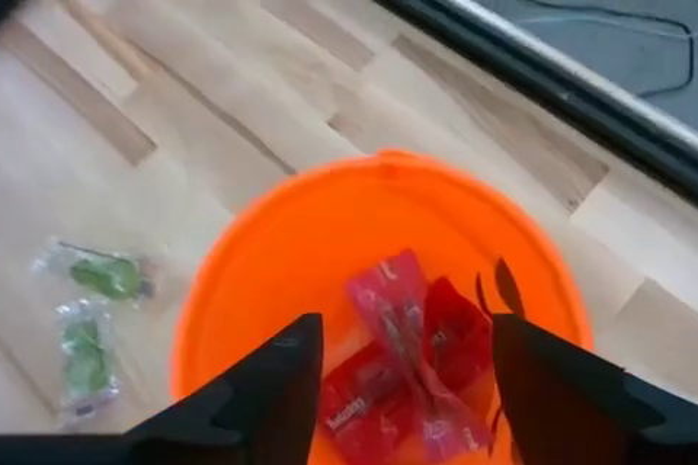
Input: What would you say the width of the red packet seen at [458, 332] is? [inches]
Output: Just about 1.8 inches.
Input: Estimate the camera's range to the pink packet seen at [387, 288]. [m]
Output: Somewhere near 0.251 meters.
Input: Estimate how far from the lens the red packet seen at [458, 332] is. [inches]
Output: Approximately 10.0 inches.
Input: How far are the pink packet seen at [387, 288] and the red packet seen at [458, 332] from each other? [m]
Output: I'd say 0.045 meters.
